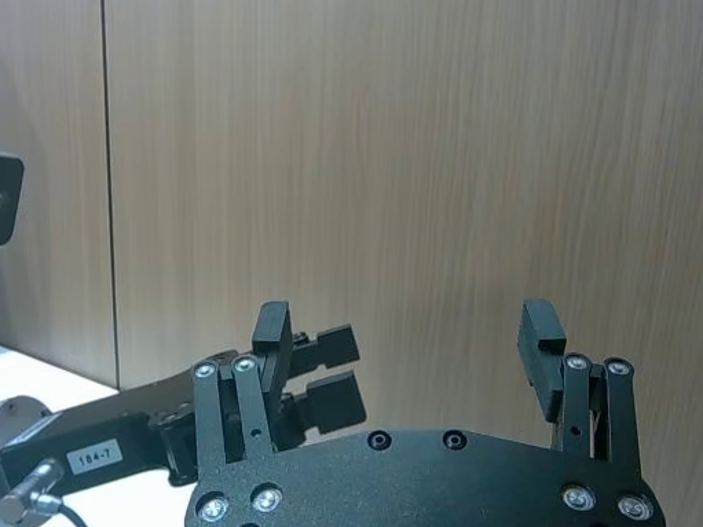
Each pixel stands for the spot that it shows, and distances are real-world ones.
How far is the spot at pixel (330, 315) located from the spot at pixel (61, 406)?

It's about 0.409 metres.

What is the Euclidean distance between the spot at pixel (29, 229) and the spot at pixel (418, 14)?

roughly 0.594 metres

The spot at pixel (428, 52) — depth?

The spot at pixel (428, 52) sits about 0.431 metres away.

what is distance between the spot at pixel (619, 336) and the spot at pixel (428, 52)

0.267 metres or so.

